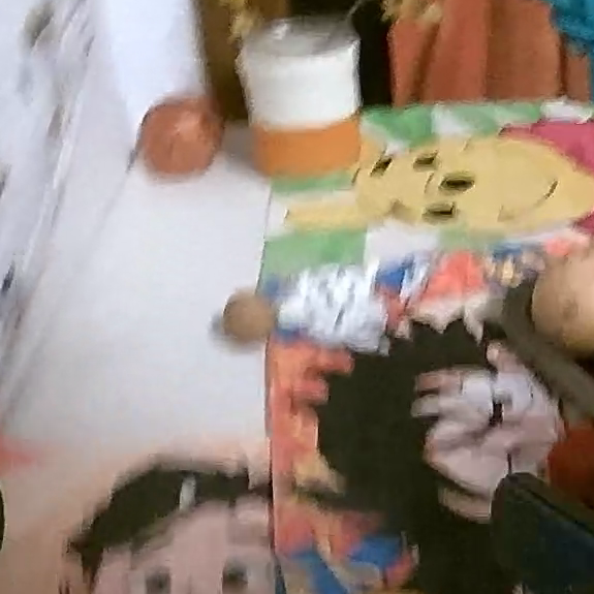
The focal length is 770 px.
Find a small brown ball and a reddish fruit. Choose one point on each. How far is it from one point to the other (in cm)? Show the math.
Small brown ball: at (246, 317), depth ≈ 37.7 cm
Reddish fruit: at (181, 134), depth ≈ 56.0 cm
Difference in the image plane ≈ 13.9 cm
Depth difference = 56.0 - 37.7 = 18.3 cm
Straight-line distance = √(difference in the image plane² + depth difference²) = √(13.9² + 18.3²) = 23.0 cm
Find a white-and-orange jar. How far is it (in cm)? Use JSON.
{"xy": [305, 95], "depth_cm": 51.5}
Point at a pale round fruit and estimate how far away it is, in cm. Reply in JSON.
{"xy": [587, 297], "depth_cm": 30.8}
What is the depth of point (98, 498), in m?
0.301
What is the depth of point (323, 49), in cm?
50.9
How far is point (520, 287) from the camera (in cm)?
37.3
